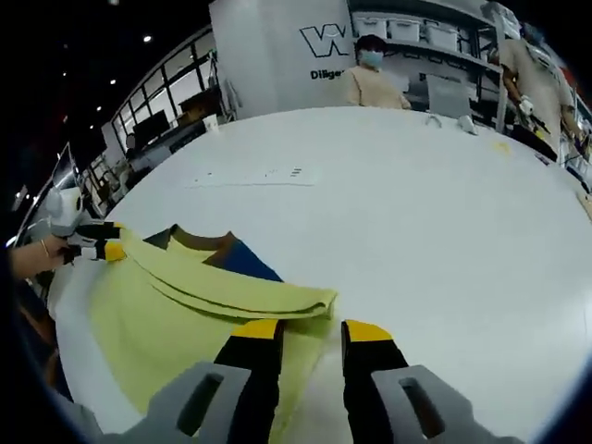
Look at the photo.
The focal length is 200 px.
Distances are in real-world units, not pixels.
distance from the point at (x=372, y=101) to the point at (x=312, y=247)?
about 128 cm
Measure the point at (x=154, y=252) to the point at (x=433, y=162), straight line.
about 46 cm
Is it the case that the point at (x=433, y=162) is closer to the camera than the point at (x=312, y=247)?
no
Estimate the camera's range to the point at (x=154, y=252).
about 21 cm
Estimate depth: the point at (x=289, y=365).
about 11 cm
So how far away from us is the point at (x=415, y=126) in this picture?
about 43 cm
